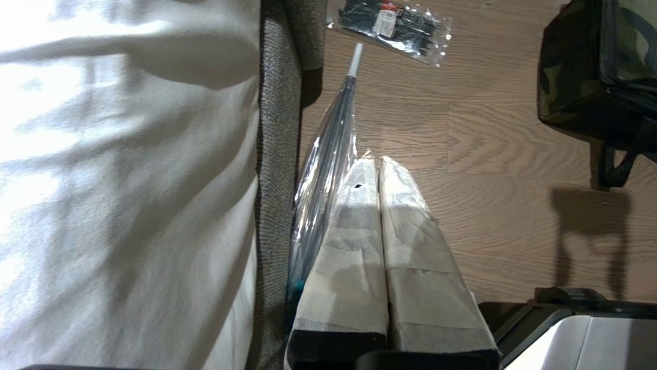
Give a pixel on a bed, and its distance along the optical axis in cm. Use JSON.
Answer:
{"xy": [109, 165], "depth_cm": 15.3}

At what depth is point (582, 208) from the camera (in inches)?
25.53

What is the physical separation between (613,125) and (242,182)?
0.610 metres

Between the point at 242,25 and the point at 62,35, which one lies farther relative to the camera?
the point at 242,25

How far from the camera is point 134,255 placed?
168mm

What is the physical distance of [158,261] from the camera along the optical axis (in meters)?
0.187

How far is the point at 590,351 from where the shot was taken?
0.393 m

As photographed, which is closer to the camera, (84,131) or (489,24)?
(84,131)

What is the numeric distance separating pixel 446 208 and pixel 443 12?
1.206 ft

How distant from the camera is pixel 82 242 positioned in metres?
0.142

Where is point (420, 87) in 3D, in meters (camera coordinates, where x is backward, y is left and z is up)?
(-0.694, -0.167, 0.179)

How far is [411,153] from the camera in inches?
26.71

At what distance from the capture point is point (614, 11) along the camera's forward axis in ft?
1.671

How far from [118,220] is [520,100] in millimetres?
698

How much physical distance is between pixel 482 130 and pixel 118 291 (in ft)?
2.126

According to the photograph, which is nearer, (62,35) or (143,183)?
(62,35)

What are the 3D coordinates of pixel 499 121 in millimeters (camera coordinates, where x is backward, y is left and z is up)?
(-677, -306, 113)

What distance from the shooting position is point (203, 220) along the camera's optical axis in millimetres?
237
